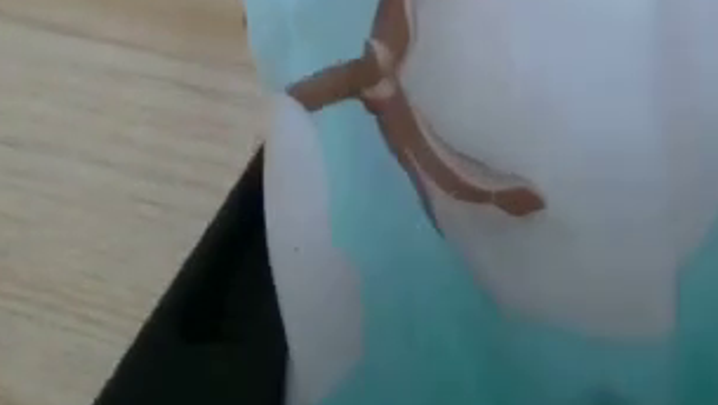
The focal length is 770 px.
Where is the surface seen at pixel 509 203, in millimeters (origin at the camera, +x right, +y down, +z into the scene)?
(14, 0, 70)

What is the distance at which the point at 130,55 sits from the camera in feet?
0.56

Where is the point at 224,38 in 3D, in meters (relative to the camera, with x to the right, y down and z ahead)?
(-0.027, -0.034, 0.165)

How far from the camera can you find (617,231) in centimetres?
6.8

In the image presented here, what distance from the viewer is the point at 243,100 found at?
0.529ft

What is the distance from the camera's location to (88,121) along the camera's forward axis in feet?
0.55

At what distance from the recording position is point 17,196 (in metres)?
0.17

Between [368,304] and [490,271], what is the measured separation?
1.2 centimetres

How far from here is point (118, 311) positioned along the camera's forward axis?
159 mm

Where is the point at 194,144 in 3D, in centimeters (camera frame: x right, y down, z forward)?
(-3.2, -1.2, 16.2)

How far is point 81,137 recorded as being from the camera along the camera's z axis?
16.8 centimetres

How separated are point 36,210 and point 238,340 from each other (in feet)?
0.32

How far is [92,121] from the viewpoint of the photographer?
16.8cm

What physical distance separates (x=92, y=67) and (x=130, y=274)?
0.05 m

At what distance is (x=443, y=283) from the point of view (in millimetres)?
73

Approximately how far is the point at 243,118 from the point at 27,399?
6.7 cm
